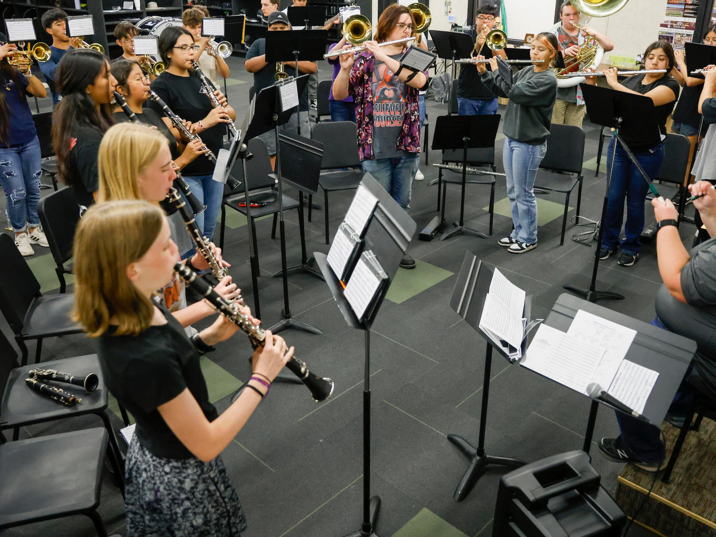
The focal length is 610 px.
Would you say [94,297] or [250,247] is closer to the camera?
[94,297]

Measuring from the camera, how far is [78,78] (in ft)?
10.0

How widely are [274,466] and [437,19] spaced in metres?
8.64

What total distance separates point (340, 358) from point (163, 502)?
1.90m

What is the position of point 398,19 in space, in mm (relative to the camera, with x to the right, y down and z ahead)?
(279, -1690, 4054)

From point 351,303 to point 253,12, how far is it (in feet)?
43.0

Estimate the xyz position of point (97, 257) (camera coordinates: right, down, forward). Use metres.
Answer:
(-0.63, -0.03, 1.51)

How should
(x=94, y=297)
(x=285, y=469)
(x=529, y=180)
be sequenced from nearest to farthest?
(x=94, y=297), (x=285, y=469), (x=529, y=180)

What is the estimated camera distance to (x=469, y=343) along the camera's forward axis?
3781 millimetres

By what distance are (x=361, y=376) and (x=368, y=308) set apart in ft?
5.20

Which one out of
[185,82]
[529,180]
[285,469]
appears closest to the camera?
[285,469]

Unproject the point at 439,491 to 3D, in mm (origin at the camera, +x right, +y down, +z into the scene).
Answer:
(374, 1010, 2769)

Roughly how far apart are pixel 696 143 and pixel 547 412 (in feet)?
12.2

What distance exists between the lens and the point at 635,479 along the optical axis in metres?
2.60

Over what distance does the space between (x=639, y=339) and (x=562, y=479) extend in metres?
0.58

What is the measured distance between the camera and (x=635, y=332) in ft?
7.10

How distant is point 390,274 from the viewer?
1.99 metres

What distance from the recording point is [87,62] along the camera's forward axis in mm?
3049

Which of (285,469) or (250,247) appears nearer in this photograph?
(285,469)

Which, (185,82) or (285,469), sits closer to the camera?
(285,469)

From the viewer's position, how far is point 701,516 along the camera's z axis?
7.90 ft

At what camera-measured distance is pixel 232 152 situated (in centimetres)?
318

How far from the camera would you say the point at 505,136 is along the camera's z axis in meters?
4.67
